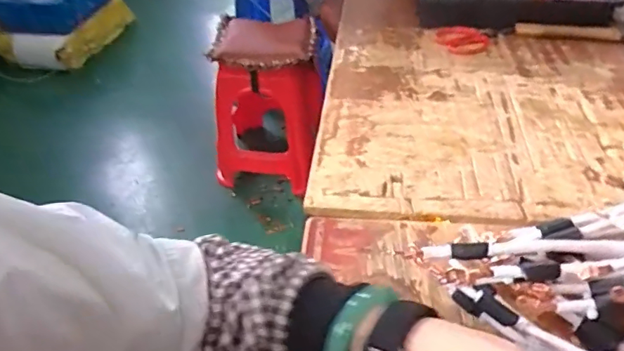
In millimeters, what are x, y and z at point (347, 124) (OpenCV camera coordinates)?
(50, -72, 685)

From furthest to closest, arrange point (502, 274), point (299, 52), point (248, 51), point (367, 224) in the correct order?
point (248, 51) > point (299, 52) > point (367, 224) > point (502, 274)

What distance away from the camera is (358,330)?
26.7cm

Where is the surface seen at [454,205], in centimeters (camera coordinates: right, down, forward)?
(16.2, 3.4, 54.9)

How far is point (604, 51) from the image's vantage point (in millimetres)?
829

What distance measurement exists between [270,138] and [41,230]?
1809mm

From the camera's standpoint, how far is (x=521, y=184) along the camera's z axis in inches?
22.53

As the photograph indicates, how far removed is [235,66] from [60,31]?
1579mm

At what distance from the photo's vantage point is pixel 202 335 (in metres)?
0.302

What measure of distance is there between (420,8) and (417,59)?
17.4 cm

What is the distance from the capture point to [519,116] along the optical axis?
2.260 feet

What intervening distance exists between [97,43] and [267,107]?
1.292 meters

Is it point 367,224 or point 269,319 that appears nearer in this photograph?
point 269,319

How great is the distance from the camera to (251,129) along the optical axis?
2019 millimetres

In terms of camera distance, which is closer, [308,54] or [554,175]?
[554,175]

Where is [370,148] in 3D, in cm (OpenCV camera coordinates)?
(7.7, -3.6, 63.8)

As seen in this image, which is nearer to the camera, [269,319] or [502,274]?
[269,319]

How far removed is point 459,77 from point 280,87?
80.4cm

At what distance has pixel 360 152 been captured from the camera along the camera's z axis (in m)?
0.633

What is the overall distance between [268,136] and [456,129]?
1454 millimetres

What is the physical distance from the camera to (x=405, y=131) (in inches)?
26.17

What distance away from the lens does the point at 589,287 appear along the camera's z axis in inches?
15.43

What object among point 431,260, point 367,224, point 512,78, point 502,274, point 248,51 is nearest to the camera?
point 502,274
